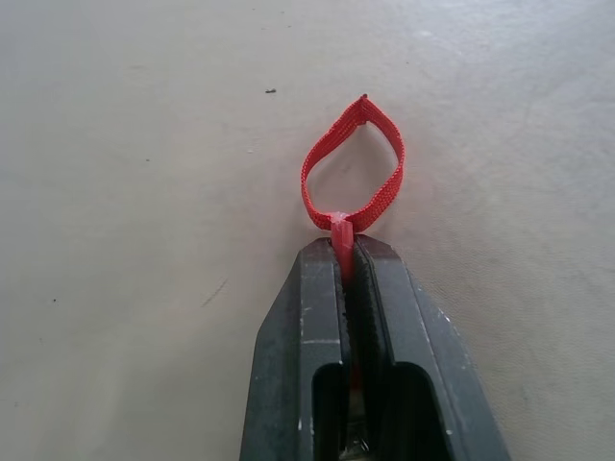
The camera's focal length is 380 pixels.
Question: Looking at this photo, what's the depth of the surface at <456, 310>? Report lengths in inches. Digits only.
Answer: 3.7

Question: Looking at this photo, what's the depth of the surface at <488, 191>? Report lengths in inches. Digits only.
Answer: 4.2

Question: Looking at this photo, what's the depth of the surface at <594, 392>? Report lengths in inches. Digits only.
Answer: 3.2

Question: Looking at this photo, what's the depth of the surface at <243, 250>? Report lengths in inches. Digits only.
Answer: 4.3

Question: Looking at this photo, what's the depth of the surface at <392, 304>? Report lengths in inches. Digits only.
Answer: 2.6

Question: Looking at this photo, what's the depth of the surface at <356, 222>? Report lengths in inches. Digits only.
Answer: 3.6

